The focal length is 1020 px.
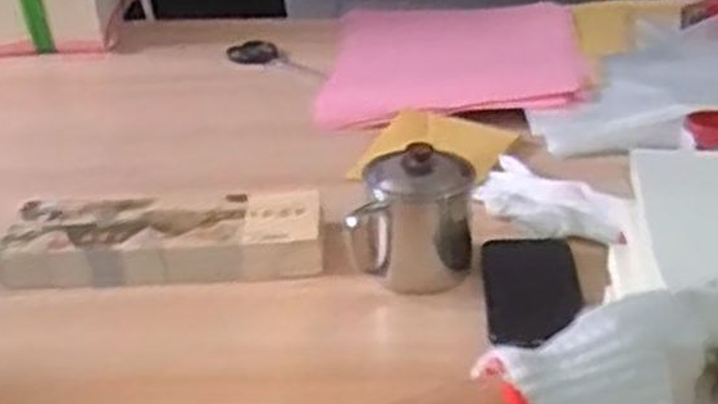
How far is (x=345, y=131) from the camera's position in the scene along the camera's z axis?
111.2cm

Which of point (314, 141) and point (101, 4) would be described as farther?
point (101, 4)

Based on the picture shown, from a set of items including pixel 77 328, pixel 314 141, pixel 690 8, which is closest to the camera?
pixel 77 328

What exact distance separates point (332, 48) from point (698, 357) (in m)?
1.06

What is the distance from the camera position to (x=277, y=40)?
4.527 ft

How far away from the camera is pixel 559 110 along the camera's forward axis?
3.557ft

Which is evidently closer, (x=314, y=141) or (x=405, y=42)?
(x=314, y=141)

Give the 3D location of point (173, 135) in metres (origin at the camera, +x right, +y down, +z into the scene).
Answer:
(-0.203, -0.074, 1.140)

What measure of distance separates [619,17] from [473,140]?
515 millimetres

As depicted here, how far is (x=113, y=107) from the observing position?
121.2 centimetres

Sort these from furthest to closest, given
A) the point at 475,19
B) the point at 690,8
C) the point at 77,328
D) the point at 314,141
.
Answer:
the point at 475,19 > the point at 690,8 > the point at 314,141 > the point at 77,328

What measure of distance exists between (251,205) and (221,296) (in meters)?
0.09

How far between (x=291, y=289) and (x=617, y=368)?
56.1 centimetres

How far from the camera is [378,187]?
815mm

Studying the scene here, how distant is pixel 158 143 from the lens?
1.12 m

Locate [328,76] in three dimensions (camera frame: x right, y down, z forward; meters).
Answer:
(-0.037, -0.158, 1.278)

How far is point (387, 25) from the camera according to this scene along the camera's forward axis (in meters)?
1.44

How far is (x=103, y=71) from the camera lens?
4.351 ft

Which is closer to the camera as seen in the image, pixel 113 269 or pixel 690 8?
pixel 113 269

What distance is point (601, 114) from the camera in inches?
42.20

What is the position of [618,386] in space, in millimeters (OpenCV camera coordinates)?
(79, 56, 308)

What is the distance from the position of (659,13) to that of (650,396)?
1227 millimetres

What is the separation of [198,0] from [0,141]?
652 mm
